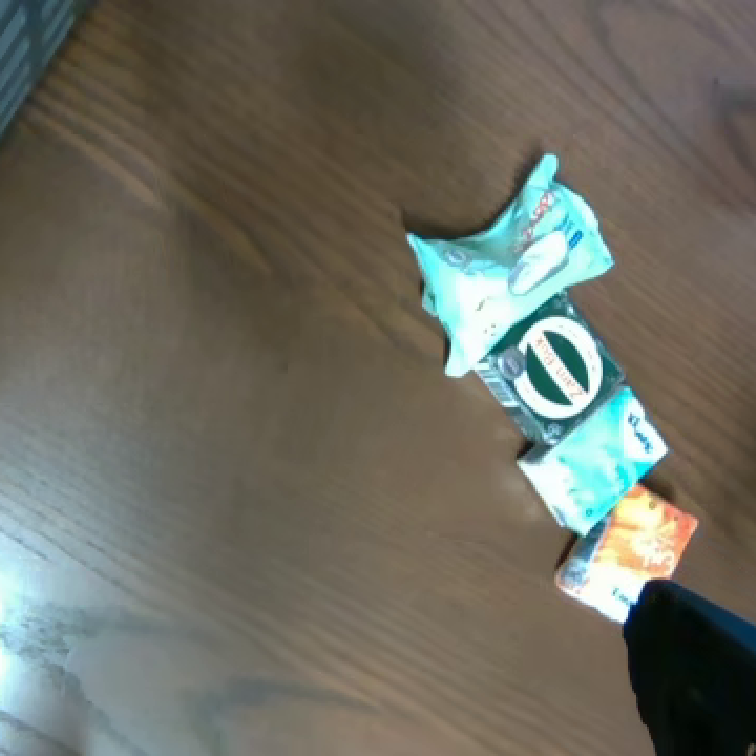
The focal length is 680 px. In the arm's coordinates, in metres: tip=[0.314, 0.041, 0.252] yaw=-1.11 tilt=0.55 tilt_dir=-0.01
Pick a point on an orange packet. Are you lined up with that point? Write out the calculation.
Orange packet: pixel (631, 549)
Where the gripper would land: (154, 460)
Gap right in the image ≈ 0.260 m
Gap up in the image ≈ -0.051 m
Image right, in the arm's axes = (cos(yaw), sin(yaw)) = (cos(-1.11), sin(-1.11)) = (0.445, -0.896)
Image up, in the arm's axes = (-sin(yaw), cos(yaw)) = (0.896, 0.445)
Move = gap right · image right + gap up · image up = 0.260 · (0.445, -0.896) + (-0.051) · (0.896, 0.445) = (0.070, -0.256) m
Goal = tip + move = (0.314, 0.041) + (0.070, -0.256) = (0.384, -0.215) m
Length of the move = √(0.070² + (-0.256)²) = 0.265 m
Lined up (within 0.02 m)? 0.265 ≥ 0.02, so no
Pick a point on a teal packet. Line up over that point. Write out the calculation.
Teal packet: pixel (494, 271)
Where the gripper would land: (154, 460)
Gap right in the image ≈ 0.168 m
Gap up in the image ≈ 0.098 m
Image right, in the arm's axes = (cos(yaw), sin(yaw)) = (cos(-1.11), sin(-1.11)) = (0.445, -0.896)
Image up, in the arm's axes = (-sin(yaw), cos(yaw)) = (0.896, 0.445)
Move = gap right · image right + gap up · image up = 0.168 · (0.445, -0.896) + 0.098 · (0.896, 0.445) = (0.163, -0.107) m
Goal = tip + move = (0.314, 0.041) + (0.163, -0.107) = (0.477, -0.066) m
Length of the move = √(0.163² + (-0.107)²) = 0.195 m
Already lined up (within 0.02 m)? 0.195 ≥ 0.02, so no
